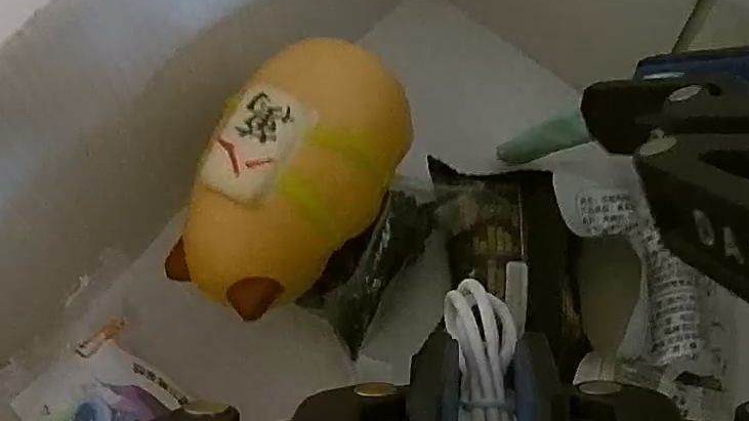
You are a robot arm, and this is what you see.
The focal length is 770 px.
further back: the white corrugated box or the crinkled printed white wrapper: The crinkled printed white wrapper.
the tan pig-shaped toy len: 2.8 inches.
the tan pig-shaped toy width across: 1.8 inches.
